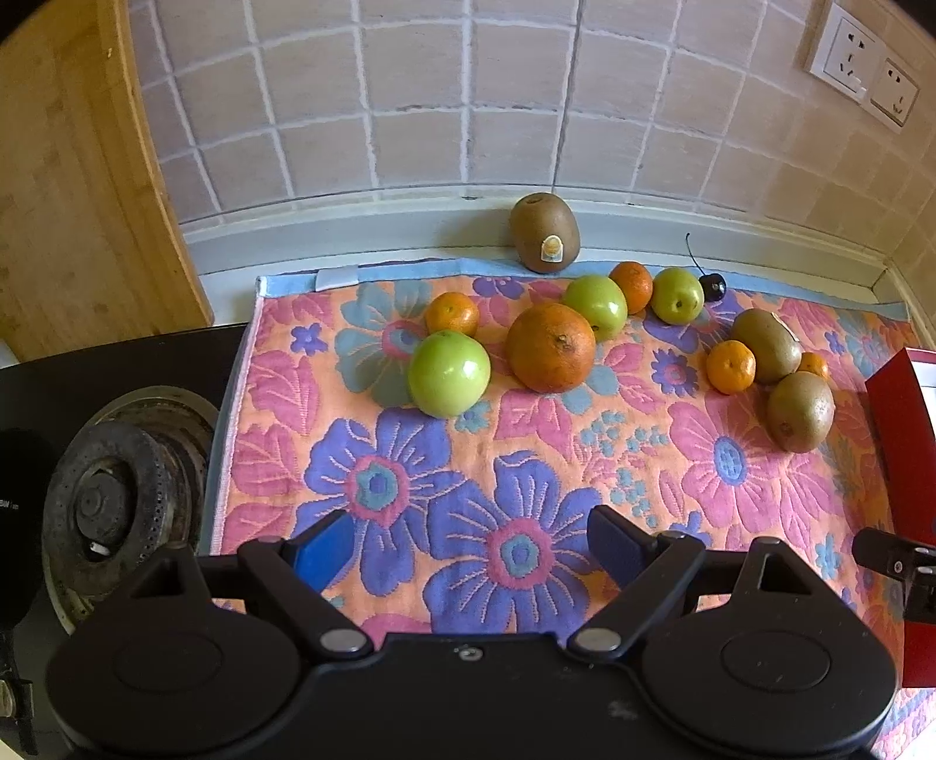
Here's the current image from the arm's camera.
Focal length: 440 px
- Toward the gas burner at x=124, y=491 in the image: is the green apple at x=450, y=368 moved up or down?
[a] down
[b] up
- a
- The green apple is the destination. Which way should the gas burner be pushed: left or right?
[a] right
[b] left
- a
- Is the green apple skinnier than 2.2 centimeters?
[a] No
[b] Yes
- a
